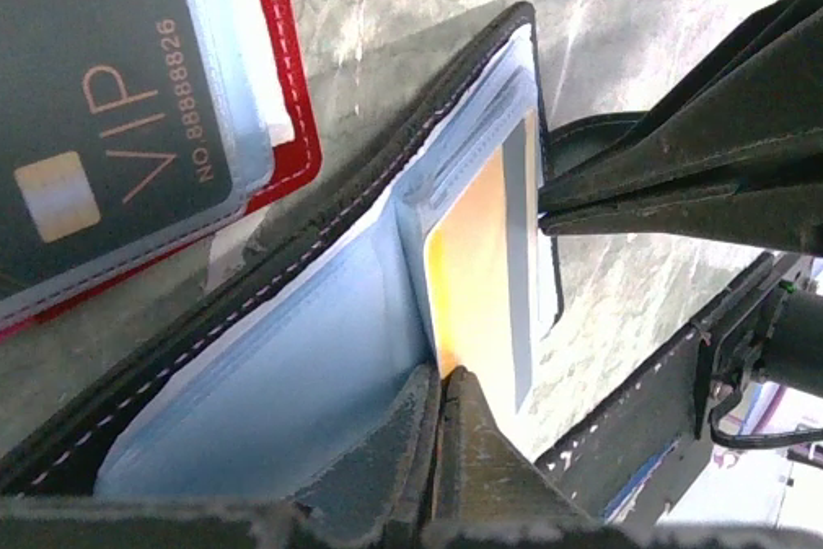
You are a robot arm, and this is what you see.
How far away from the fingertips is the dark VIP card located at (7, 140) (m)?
0.090m

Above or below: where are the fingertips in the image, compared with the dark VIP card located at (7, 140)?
below

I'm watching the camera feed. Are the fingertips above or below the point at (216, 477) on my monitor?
above

